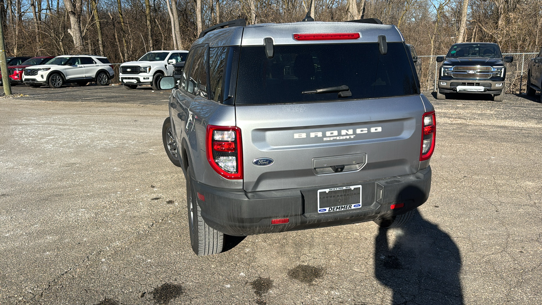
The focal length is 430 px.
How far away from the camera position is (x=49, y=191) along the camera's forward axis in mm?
5844

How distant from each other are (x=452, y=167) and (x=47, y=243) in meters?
5.63

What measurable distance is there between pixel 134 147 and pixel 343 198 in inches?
238

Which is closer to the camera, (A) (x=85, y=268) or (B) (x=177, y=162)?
(A) (x=85, y=268)

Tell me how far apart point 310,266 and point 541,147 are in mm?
6363

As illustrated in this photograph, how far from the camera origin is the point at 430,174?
12.1 feet

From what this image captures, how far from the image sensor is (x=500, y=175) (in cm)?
625

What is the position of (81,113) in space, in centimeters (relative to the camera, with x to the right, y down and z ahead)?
(-614, -127, 1402)

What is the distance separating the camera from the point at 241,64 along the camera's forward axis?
10.7 feet

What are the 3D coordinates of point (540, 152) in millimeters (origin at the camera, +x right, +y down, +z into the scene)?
(4726, 3, 7586)

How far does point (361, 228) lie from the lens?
4.52 metres

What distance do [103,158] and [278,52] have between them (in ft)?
17.7

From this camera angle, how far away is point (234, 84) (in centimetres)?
321

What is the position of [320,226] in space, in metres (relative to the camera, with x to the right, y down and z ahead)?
(0.39, 0.58, 3.40)

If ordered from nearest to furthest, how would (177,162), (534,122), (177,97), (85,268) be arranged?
1. (85,268)
2. (177,97)
3. (177,162)
4. (534,122)

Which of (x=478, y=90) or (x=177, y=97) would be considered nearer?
(x=177, y=97)

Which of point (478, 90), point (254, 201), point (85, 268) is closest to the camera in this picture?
point (254, 201)

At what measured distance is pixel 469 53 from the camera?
1591cm

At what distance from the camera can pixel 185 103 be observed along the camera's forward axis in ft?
14.6

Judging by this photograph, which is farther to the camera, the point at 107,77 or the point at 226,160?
the point at 107,77

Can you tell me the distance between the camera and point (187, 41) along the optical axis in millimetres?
38094

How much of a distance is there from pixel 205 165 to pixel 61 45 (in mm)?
34226

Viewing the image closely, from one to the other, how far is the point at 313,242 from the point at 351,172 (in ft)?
3.64
